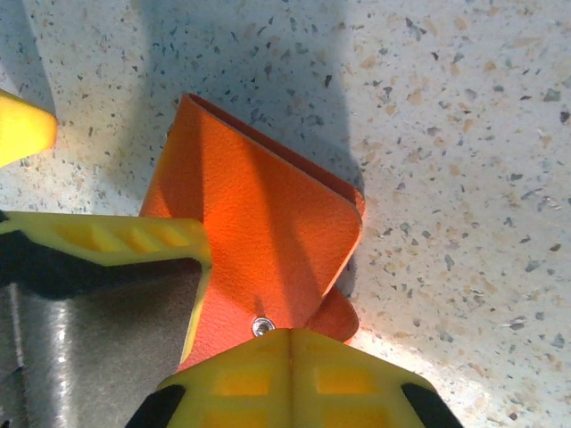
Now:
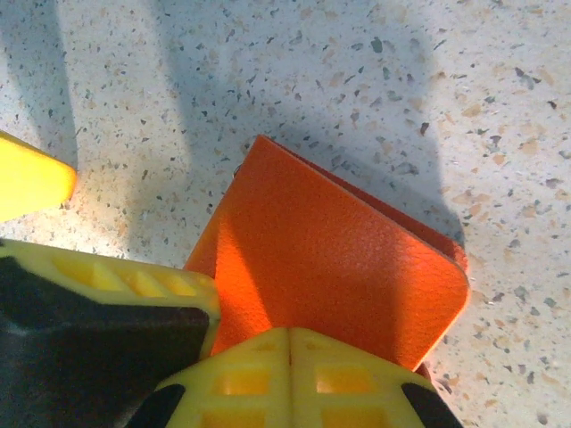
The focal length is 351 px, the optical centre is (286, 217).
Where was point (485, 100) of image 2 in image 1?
[379, 51]
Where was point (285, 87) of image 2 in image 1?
[205, 40]
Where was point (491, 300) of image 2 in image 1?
[382, 234]
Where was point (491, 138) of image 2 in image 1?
[384, 89]
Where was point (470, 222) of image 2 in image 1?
[366, 168]
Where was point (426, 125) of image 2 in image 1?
[330, 77]
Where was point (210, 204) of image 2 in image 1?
[152, 158]
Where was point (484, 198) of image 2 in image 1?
[377, 146]
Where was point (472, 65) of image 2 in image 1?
[368, 15]
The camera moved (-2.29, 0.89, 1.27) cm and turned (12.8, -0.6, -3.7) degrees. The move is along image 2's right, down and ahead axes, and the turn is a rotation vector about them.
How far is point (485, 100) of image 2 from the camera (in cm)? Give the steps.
Same point in image 1: (379, 51)
Lens distortion: small
Corrected for the turn = (379, 51) rotated by (-12.8, 0.6, 3.7) degrees = (383, 145)
Shift in x = 383 - 485 = -102 px
Pixels from centre = 383 - 286 = 97 px
Depth = (focal length · move right - pixels from centre · move ahead) / shift = (351 · (-2.29) - 97 · 1.27) / (-102) = (-803.79 - 123.19) / (-102) = -926.98 / (-102) = 9.1 cm
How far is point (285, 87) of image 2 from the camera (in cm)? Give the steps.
Same point in image 1: (205, 40)
Lens distortion: small
Corrected for the turn = (205, 40) rotated by (-12.8, 0.6, 3.7) degrees = (223, 126)
Shift in x = 223 - 285 = -62 px
Pixels from centre = 223 - 286 = -63 px
Depth = (focal length · move right - pixels from centre · move ahead) / shift = (351 · (-2.29) - (-63) · 1.27) / (-62) = (-803.79 - (-80.01)) / (-62) = -723.78 / (-62) = 11.7 cm
